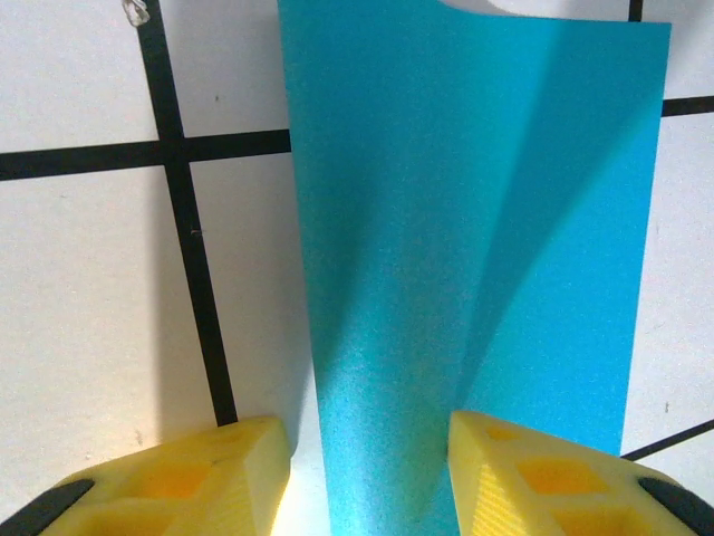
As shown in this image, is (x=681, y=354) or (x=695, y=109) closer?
(x=695, y=109)

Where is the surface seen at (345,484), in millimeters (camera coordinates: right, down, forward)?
(-2, 48, 99)

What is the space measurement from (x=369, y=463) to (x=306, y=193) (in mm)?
61

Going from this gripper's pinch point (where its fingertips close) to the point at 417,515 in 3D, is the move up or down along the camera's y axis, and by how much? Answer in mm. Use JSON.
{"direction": "down", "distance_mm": 25}

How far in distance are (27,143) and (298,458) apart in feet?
0.247

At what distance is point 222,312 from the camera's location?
81mm

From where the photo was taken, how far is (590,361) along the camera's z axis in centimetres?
11.6

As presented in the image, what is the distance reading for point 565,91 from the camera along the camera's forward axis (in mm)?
93

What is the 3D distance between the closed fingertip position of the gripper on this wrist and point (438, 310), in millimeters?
30

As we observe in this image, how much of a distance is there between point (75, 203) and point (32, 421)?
3.8 cm

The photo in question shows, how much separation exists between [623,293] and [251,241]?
96 mm

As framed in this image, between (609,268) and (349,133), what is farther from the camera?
(609,268)

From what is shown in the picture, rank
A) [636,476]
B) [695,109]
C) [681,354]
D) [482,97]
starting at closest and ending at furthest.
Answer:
1. [636,476]
2. [482,97]
3. [695,109]
4. [681,354]

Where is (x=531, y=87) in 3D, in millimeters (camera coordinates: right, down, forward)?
(36, -37, 90)

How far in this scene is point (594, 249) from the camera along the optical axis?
10.7cm

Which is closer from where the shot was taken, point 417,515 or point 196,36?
point 196,36

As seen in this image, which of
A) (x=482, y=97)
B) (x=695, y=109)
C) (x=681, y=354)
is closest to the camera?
(x=482, y=97)

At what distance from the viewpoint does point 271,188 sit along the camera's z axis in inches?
3.11

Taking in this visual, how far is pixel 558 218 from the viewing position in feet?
0.330

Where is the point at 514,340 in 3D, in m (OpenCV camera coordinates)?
(0.038, 0.016, 0.104)

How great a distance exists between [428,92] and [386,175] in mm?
17

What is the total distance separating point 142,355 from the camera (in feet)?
0.257

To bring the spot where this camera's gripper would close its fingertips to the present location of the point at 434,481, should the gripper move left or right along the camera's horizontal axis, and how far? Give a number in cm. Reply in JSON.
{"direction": "right", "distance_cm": 1.8}

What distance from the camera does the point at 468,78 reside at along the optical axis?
84 mm

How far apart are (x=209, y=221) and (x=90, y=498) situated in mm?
45

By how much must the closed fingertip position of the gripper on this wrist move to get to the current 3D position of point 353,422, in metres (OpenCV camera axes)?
(-0.002, -0.002, 0.000)

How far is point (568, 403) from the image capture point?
11.7 centimetres
